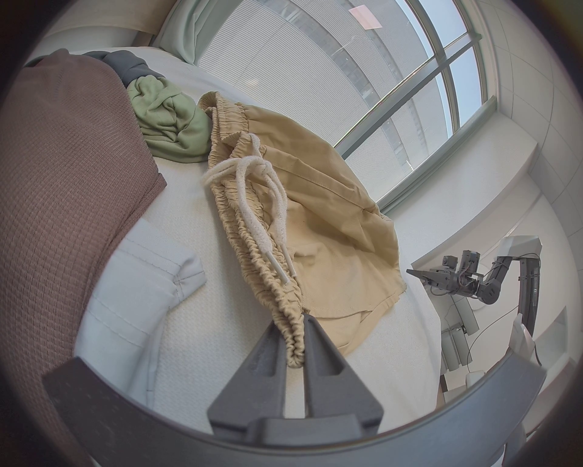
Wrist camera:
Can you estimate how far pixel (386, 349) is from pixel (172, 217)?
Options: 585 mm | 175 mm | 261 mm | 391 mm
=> 261 mm
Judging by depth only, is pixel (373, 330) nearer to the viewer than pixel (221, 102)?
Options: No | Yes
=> No
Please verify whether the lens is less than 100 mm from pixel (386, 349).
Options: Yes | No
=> No
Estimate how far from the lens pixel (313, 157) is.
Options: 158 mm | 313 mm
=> 158 mm
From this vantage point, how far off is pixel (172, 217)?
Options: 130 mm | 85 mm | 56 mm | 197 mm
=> 85 mm
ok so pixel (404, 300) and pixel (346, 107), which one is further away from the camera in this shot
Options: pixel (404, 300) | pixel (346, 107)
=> pixel (346, 107)
